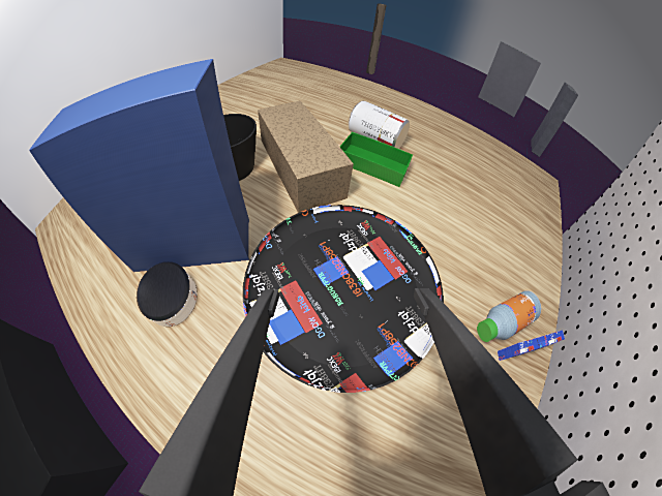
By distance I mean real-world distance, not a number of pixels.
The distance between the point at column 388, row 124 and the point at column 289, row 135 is 20 cm.
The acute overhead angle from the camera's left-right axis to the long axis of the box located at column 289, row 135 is 64 degrees.
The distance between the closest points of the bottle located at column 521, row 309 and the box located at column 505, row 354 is 1 cm.
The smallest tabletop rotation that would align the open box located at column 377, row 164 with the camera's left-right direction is 26 degrees.
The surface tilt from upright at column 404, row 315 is 90 degrees.
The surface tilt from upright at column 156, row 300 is 90 degrees.
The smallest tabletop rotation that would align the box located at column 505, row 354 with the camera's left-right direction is 3 degrees.
